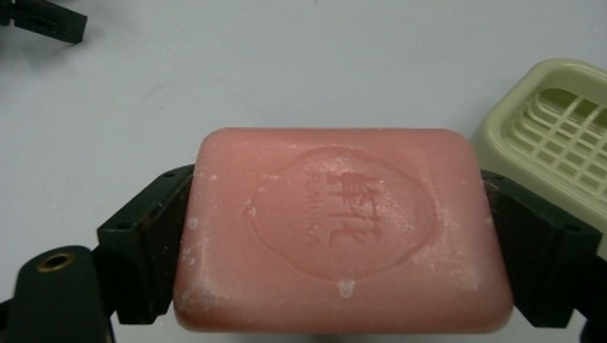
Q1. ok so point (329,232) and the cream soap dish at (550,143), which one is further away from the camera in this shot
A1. cream soap dish at (550,143)

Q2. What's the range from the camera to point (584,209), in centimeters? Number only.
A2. 11.9

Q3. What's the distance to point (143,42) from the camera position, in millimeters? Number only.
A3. 245

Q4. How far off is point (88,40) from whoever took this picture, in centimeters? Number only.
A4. 24.9

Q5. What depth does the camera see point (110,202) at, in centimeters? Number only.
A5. 16.8

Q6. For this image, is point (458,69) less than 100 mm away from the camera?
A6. nope

